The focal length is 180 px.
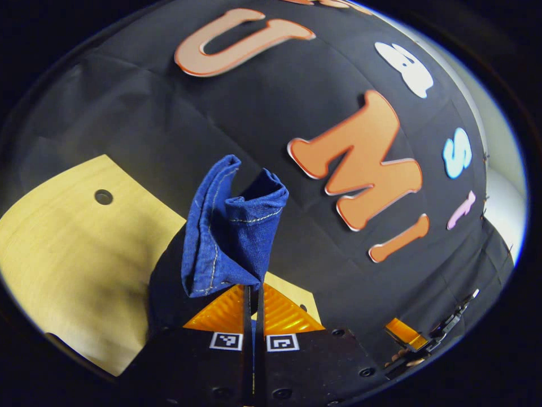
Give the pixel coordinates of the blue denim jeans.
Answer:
(227, 226)

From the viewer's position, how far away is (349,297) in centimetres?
73.3

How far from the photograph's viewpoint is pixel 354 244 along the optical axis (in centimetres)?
62.0

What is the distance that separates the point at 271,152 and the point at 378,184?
316 millimetres

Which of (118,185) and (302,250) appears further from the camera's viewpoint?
(302,250)

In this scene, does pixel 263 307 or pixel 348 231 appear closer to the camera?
pixel 263 307

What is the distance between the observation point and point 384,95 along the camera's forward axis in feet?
0.965

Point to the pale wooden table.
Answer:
(64, 254)

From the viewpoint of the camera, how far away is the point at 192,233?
0.356 feet

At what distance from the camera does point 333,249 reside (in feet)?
2.118

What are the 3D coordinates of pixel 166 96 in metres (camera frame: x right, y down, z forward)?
(-0.252, -0.311, 0.322)

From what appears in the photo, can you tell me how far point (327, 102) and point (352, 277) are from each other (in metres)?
0.744

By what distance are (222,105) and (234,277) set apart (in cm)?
39.7

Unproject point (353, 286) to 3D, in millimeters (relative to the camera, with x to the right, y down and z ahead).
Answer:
(390, 427, 695)

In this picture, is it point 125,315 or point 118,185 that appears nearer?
point 125,315

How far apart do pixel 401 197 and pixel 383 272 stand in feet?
1.196

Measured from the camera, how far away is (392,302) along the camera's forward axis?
623 millimetres

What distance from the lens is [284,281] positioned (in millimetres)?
815

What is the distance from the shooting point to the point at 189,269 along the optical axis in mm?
101
